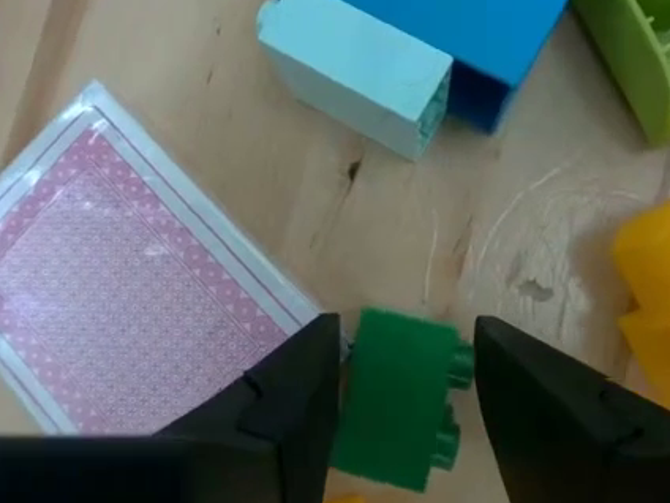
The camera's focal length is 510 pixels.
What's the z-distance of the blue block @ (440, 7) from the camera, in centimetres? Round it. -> The camera is 10 cm from the blue block @ (440, 7).
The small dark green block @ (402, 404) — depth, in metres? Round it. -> About 0.10 m.
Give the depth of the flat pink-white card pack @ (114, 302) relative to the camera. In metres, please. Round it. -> Somewhere near 0.12 m.
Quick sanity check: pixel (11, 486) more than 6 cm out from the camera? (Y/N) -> N
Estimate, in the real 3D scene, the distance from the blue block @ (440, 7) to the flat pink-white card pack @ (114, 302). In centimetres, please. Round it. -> Straight line: 10 cm.
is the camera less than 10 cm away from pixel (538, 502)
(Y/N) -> Y
